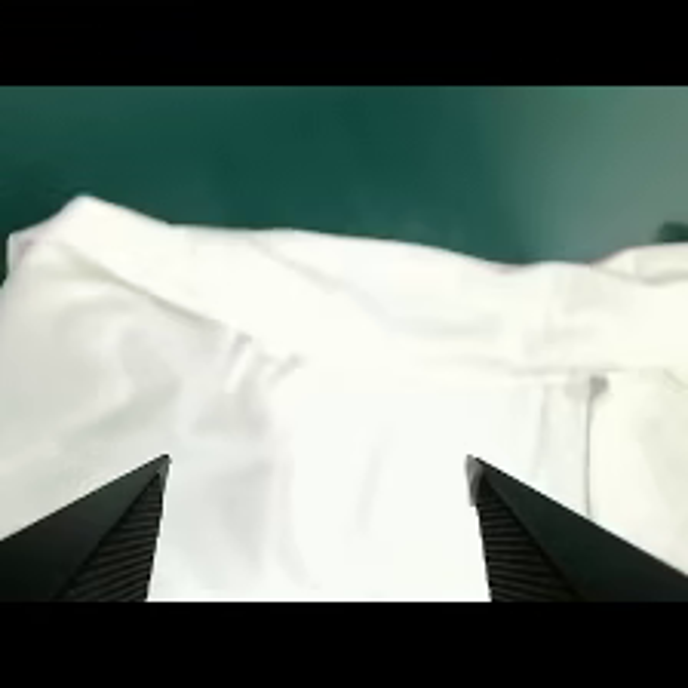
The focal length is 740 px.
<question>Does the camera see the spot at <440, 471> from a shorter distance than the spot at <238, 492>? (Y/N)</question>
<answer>N</answer>
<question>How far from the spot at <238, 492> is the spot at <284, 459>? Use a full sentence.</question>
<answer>From the spot at <284, 459> to the spot at <238, 492> it is 28 mm.</answer>
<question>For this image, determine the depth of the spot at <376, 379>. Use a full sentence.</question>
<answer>From the lens, the spot at <376, 379> is about 383 mm away.</answer>
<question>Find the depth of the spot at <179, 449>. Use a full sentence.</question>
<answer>Relative to the camera, the spot at <179, 449> sits at a depth of 331 mm.</answer>
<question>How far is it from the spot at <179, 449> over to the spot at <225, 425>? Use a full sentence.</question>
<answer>distance from the spot at <179, 449> to the spot at <225, 425> is roughly 25 mm</answer>
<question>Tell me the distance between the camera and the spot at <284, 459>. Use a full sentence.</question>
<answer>Measured from the camera, the spot at <284, 459> is 353 mm away.</answer>
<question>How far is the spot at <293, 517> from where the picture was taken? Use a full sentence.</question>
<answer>The distance between the lens and the spot at <293, 517> is 349 mm.</answer>
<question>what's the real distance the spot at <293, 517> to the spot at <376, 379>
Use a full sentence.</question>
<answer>The 3D distance between the spot at <293, 517> and the spot at <376, 379> comes to 84 mm.</answer>
